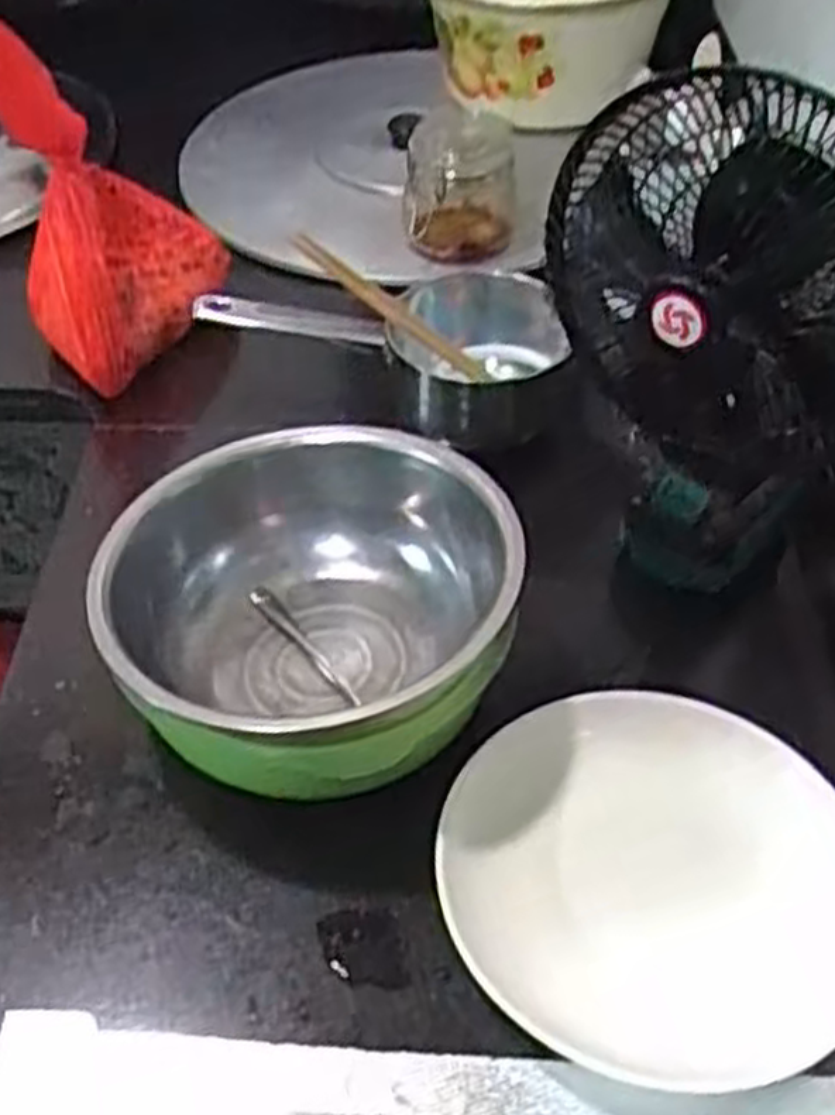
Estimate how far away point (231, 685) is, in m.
0.589
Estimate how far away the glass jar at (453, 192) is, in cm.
95.3
